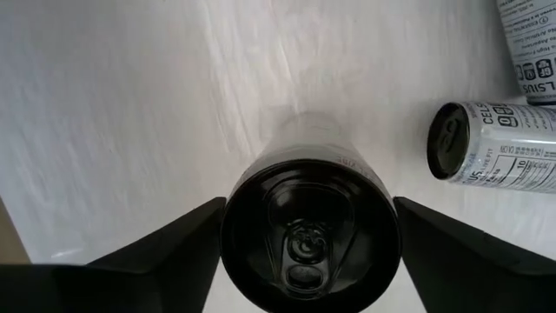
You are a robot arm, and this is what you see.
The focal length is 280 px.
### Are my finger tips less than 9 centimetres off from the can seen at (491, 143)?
no

